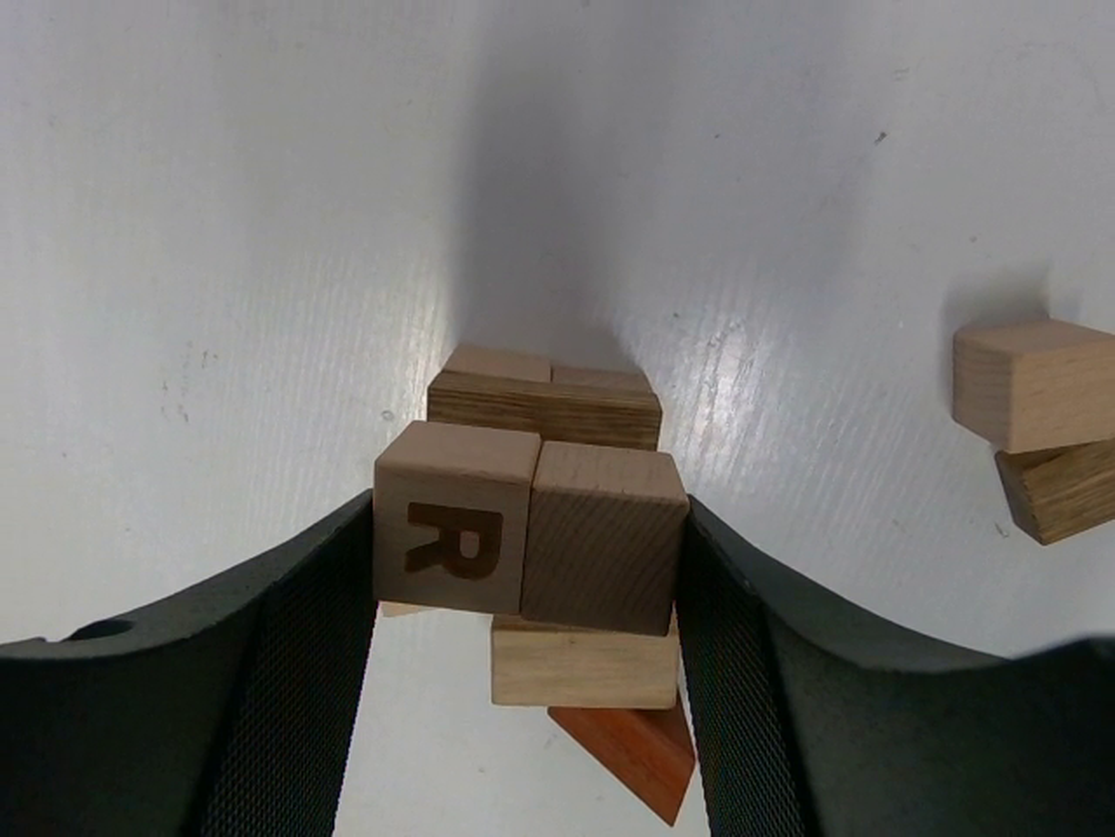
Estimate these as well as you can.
1. Answer down or up: on screen, which way is the reddish block located at column 631, row 754 from the plain cube located at column 603, row 536?
down
2. With the gripper fingers opening to 5 cm, is the plain cube located at column 603, row 536 narrow enough to fit between them? True or false?
true
3. Which is it for the pale brick located at column 586, row 663 to reach the plain cube located at column 603, row 536: farther from the camera, or closer to it?
closer
4. Assuming the plain cube located at column 603, row 536 stays put, should the pale brick located at column 586, row 663 be carried down or up in the picture to reach it?
up
5. The plain cube located at column 603, row 536 is fixed. To meet it, should the reddish block located at column 631, row 754 go farther from the camera or closer to the camera? Reply with one of those two words.
closer
